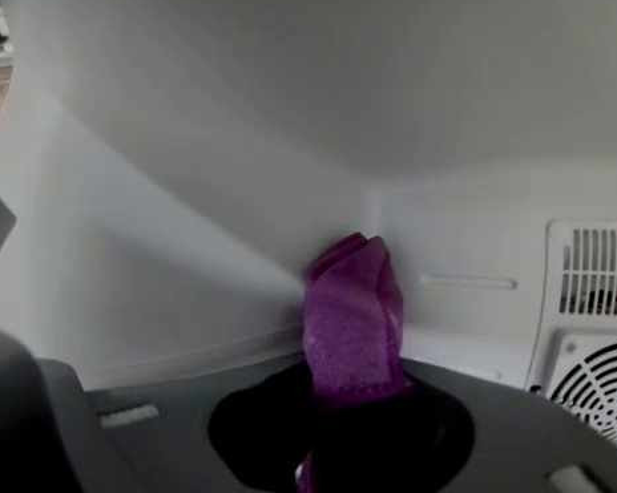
How far is the point at x=180, y=352 from where the picture was taken? Tell me briefly.
The point at x=180, y=352 sits about 73 mm away.
Estimate the distance between the camera and the purple cloth near x=353, y=304. Tell me briefly.
Approximately 89 mm.
how far the purple cloth near x=353, y=304 from the point at x=253, y=347
Tell me briefly.
Around 54 mm.
Estimate the distance between the camera and the point at x=512, y=262. Tell me briefly.
72 mm from the camera.
How far back from the lens is the point at x=299, y=226? Tell me briefly.
I'd estimate 108 mm.
